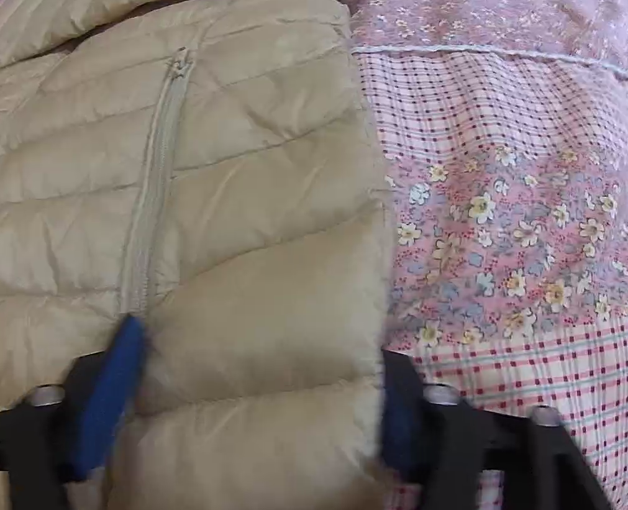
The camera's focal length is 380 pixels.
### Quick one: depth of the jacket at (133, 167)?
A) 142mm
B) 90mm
A

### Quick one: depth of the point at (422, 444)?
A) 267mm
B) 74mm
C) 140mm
B

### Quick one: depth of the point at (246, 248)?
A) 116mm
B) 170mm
A

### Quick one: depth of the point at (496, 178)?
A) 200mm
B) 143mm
B

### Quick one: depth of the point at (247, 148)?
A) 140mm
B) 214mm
A

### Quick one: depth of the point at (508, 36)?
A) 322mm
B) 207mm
B

